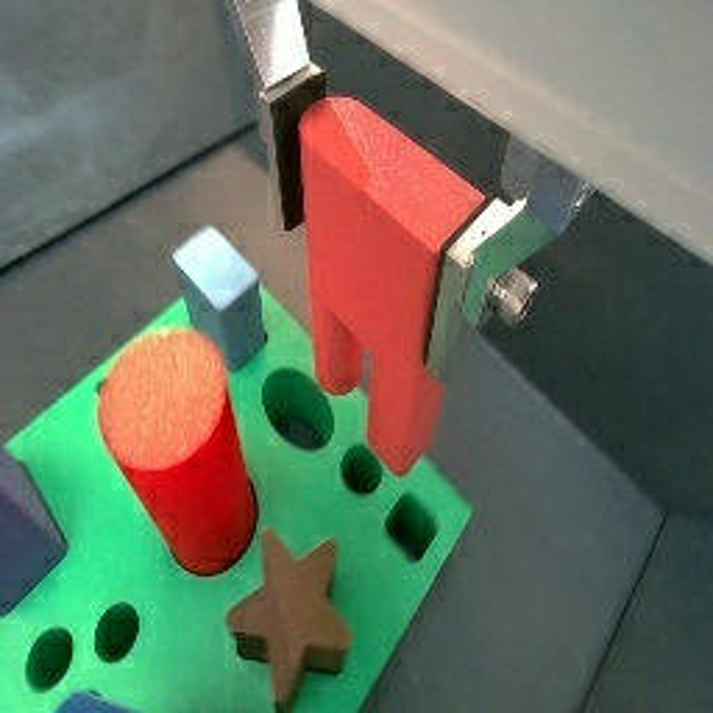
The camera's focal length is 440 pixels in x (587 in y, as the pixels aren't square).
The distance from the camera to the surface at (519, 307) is 11.0 centimeters.
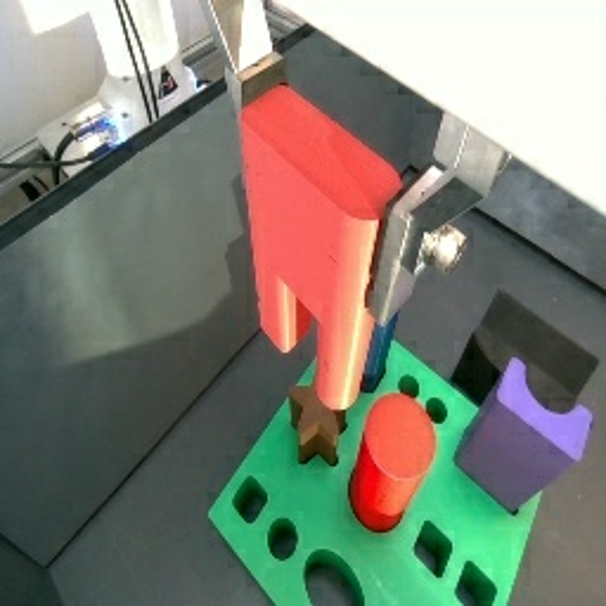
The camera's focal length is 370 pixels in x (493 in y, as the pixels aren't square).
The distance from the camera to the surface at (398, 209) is 10.5 centimeters.
